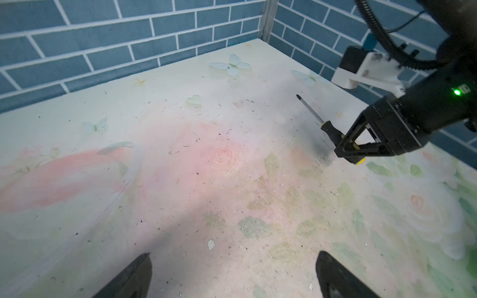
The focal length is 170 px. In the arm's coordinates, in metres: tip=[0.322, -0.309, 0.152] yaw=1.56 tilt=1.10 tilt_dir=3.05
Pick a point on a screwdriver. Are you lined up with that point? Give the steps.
Screwdriver: at (335, 134)
Going straight down, the gripper lands at: (214, 274)
Error right in the picture: about 0.188 m
Error up in the picture: about 0.180 m
Picture right, in the arm's axes = (cos(yaw), sin(yaw)) = (cos(1.56), sin(1.56)) = (0.011, 1.000)
Picture up, in the arm's axes = (-sin(yaw), cos(yaw)) = (-1.000, 0.011)
Move = error right * picture right + error up * picture up = 0.188 * (0.011, 1.000) + 0.180 * (-1.000, 0.011) = (-0.178, 0.190) m
Target = tip + move = (0.322, -0.309) + (-0.178, 0.190) = (0.144, -0.119) m
Length of the move = sqrt((-0.178)^2 + 0.190^2) = 0.260 m
Lined up (within 0.02 m)? 0.260 >= 0.02, so no
